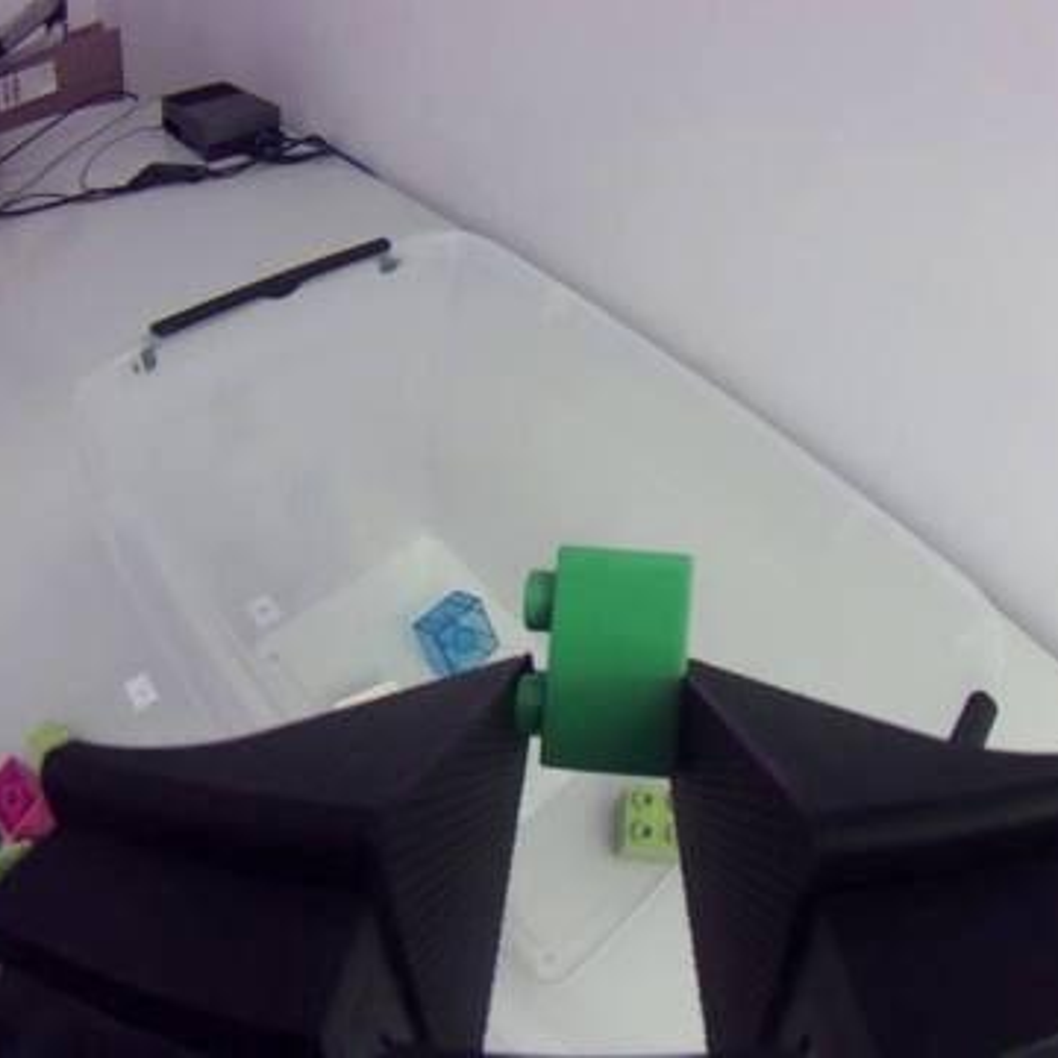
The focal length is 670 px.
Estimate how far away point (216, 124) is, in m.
0.660
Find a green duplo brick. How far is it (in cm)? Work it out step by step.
Location: (618, 624)
Edges: (592, 771), (612, 551)
Size in pixels = √((612 − 592)² + (771 − 551)²) = 221 px
Actual size ≈ 3.2 cm
Depth = focal length × actual size ÷ size in pixels = 670 × 3.2 ÷ 221 = 9.7 cm
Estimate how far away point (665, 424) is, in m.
0.248
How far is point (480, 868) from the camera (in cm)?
6.9
